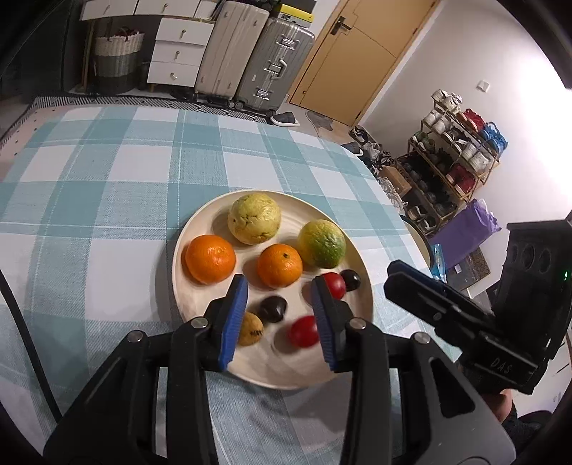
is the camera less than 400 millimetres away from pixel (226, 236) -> yep
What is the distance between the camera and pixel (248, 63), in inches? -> It's 45.5 inches away.
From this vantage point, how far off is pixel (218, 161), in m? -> It's 0.282 metres away.
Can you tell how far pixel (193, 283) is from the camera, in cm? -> Roughly 16.5 centimetres from the viewpoint.
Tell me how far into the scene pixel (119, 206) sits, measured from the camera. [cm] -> It's about 17.9 centimetres away.
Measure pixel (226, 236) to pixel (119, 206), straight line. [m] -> ~0.118 metres
